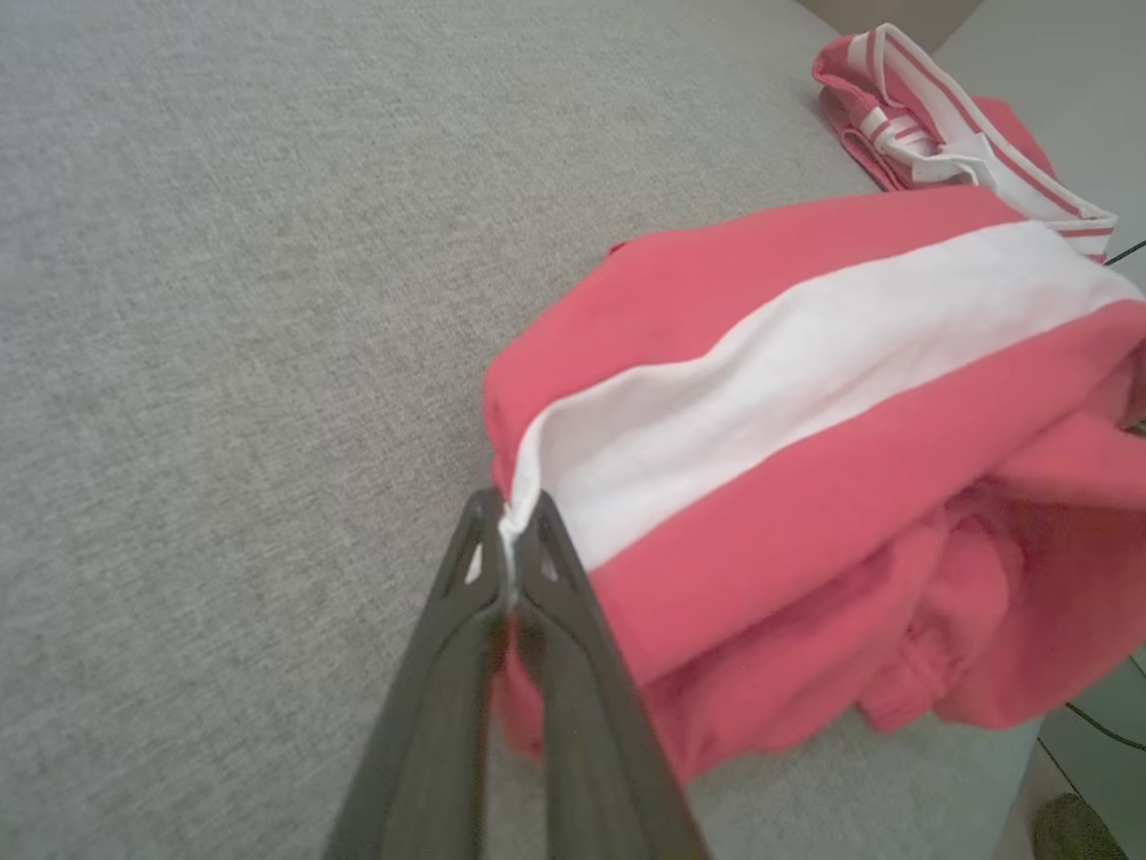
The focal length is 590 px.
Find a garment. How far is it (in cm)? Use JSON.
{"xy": [813, 401], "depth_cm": 10.8}
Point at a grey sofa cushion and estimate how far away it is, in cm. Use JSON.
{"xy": [160, 237], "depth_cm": 12.6}
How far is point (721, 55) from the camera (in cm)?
30.3
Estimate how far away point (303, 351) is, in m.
0.127
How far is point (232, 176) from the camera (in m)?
0.140
